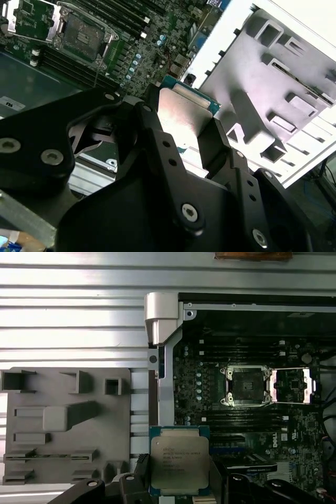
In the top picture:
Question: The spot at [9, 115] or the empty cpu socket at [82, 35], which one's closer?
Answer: Pretty sure it's the spot at [9, 115].

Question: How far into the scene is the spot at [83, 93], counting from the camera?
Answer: The spot at [83, 93] sits about 0.102 m away.

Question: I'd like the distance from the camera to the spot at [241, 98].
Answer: Close to 0.367 m.

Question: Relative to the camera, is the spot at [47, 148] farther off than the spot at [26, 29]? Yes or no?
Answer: no

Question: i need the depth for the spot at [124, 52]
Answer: The spot at [124, 52] sits about 0.340 m away.

